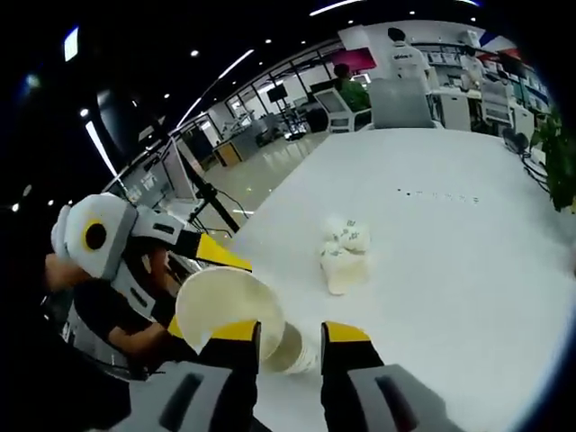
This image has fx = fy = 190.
Operator: depth from camera for the spot at pixel (x=372, y=145)
[cm] Round it. Spell it out.
Robot: seventy-three centimetres
Operator: What distance is the spot at pixel (x=270, y=387) from the camera at? [cm] Round it. Spell it out.
Robot: twenty-four centimetres
Operator: How much farther than the spot at pixel (x=351, y=81) is the spot at pixel (x=196, y=147) from the camera? [cm] Round it. Spell it out.
Robot: three hundred sixty centimetres
Operator: depth check: the spot at pixel (x=255, y=163) vs the spot at pixel (x=305, y=156), which is farther
Robot: the spot at pixel (x=255, y=163)
Operator: Could you work out the distance between the spot at pixel (x=372, y=145) and the spot at pixel (x=351, y=81)? [cm] Round it. Spell it out.
Robot: one hundred forty-six centimetres
Operator: How far from the spot at pixel (x=161, y=342) is the spot at pixel (x=255, y=163)? [cm] Round it. Spell it out.
Robot: four hundred eleven centimetres
